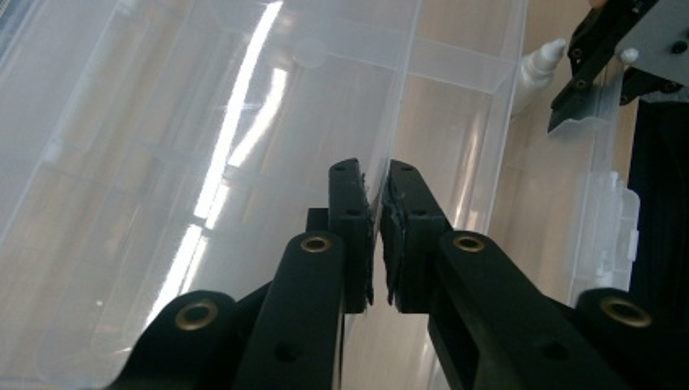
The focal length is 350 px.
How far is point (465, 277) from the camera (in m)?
0.065
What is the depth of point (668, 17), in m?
0.168
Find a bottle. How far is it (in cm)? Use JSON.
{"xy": [538, 62], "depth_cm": 25.1}
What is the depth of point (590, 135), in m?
0.217
